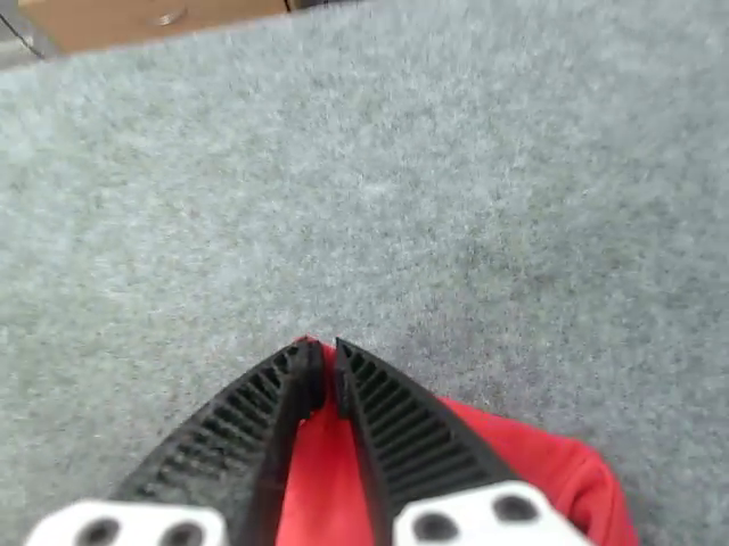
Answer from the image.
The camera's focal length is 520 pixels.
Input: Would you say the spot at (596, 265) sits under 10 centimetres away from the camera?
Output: no
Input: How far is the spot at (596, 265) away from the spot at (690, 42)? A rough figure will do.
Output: around 11 centimetres
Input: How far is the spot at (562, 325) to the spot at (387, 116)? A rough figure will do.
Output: around 12 centimetres
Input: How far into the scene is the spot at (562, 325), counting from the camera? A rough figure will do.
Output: around 21 centimetres
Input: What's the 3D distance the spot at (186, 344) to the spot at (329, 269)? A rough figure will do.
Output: around 7 centimetres
